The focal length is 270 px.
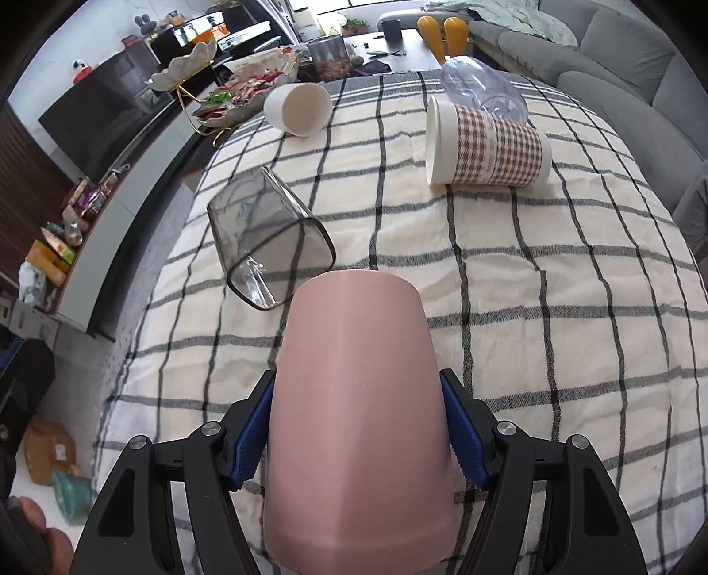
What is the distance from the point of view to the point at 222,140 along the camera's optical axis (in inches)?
21.36

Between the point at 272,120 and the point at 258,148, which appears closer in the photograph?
the point at 272,120

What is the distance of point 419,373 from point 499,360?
0.08m

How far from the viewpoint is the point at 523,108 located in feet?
0.55

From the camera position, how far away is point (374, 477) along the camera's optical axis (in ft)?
0.22

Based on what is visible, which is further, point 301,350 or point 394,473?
point 301,350

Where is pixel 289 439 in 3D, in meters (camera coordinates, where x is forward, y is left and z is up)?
(0.076, 0.021, -0.042)

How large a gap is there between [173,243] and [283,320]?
130.1 centimetres

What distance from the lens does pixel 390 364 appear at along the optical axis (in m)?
0.08

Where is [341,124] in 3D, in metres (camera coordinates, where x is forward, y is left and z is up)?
(0.273, 0.019, 0.213)

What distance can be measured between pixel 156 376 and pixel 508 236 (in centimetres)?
30.7

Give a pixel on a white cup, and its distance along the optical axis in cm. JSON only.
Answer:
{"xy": [299, 108], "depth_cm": 24.0}

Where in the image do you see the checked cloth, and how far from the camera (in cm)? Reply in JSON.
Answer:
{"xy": [553, 274], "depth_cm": 14.9}

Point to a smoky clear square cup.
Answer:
[266, 238]

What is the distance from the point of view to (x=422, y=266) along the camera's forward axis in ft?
0.57

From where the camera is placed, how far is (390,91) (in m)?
0.29

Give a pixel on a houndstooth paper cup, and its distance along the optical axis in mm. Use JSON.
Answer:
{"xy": [487, 143], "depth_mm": 144}

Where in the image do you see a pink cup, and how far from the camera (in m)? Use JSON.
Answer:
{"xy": [359, 398], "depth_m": 0.076}

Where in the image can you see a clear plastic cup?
[482,88]

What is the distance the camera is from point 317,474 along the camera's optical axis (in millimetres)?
67

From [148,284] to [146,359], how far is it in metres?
1.18

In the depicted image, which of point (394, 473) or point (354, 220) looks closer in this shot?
point (394, 473)

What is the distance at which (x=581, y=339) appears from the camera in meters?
0.13
